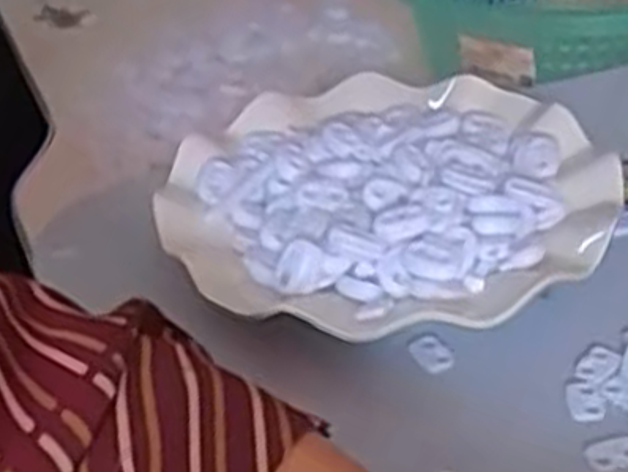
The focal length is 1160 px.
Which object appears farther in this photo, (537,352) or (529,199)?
(529,199)

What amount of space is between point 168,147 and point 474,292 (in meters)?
0.35

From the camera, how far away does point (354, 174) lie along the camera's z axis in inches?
19.02

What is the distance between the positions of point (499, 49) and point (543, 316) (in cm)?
26.6

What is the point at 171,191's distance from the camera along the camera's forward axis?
489mm

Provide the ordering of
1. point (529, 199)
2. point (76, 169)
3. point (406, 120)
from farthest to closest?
point (76, 169) → point (406, 120) → point (529, 199)

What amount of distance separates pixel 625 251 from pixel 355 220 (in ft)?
0.39

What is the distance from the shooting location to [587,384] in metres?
0.40

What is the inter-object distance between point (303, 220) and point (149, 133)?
1.056 feet

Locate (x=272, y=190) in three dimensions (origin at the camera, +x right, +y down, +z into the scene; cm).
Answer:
(-1.7, -1.9, 49.0)

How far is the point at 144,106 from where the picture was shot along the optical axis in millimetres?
791

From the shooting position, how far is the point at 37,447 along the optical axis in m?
0.29

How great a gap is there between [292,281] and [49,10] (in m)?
0.64

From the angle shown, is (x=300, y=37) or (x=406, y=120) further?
(x=300, y=37)

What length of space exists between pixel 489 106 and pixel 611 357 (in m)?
0.17

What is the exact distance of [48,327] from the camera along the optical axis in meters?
0.32

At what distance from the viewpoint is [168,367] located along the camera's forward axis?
12.50 inches

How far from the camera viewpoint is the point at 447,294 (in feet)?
1.37

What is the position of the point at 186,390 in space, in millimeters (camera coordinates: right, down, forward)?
(-33, 41, 309)

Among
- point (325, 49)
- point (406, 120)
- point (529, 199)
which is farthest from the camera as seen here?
point (325, 49)

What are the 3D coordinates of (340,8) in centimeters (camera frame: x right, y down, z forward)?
(2.2, -18.0, 94.9)

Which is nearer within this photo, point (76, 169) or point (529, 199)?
point (529, 199)

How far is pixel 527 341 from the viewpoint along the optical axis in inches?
16.52
